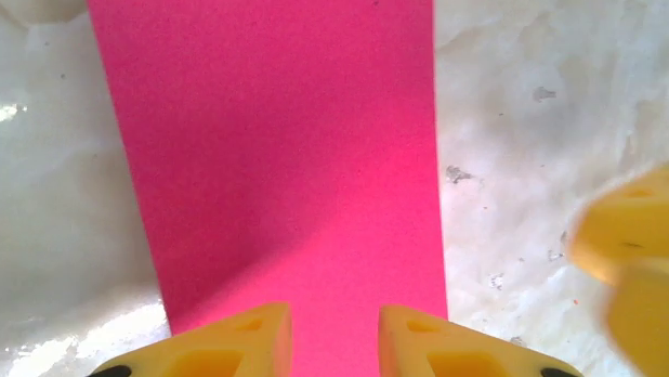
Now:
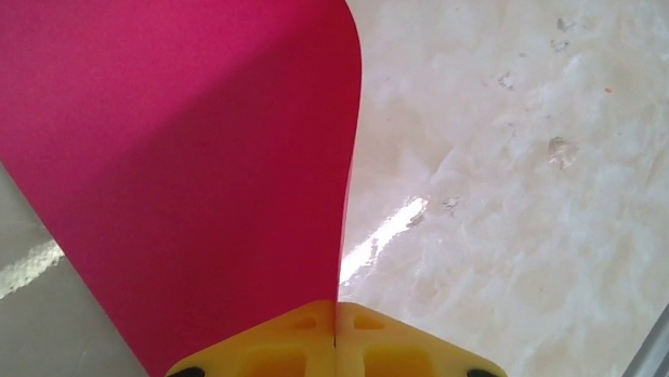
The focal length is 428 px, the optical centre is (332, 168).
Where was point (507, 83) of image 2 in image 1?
[497, 283]
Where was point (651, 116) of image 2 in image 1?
[599, 331]
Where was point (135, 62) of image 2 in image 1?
[171, 206]
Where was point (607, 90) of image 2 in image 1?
[576, 303]
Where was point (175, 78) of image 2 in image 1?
[204, 229]
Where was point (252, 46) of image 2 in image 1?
[290, 210]
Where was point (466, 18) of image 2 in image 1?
[489, 218]
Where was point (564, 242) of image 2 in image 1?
out of view
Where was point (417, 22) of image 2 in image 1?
[446, 213]
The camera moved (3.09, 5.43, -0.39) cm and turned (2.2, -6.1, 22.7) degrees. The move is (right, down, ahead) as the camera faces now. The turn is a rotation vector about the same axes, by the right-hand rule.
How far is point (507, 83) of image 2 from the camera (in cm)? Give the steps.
Match in image 1: (497, 283)
Lens distortion: small
Corrected for the turn = (497, 283) rotated by (-2.2, 6.1, -22.7) degrees = (590, 220)
Disparity in y = 220 − 83 = 137 px
Pixels from centre = 220 − 168 = 52 px
Depth = (focal length × move down − pixels from centre × move ahead) / disparity = (428 × 5.43 − 52 × (-0.39)) / 137 = (2324.04 − (-20.28)) / 137 = 2344.32 / 137 = 17.1 cm
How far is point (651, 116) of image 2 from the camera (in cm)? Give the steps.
Match in image 1: (599, 331)
Lens distortion: small
Corrected for the turn = (599, 331) rotated by (-2.2, 6.1, -22.7) degrees = (721, 227)
Disparity in y = 227 − 116 = 111 px
Pixels from centre = 227 − 168 = 59 px
Depth = (focal length × move down − pixels from centre × move ahead) / disparity = (428 × 5.43 − 59 × (-0.39)) / 111 = (2324.04 − (-23.01)) / 111 = 2347.05 / 111 = 21.1 cm
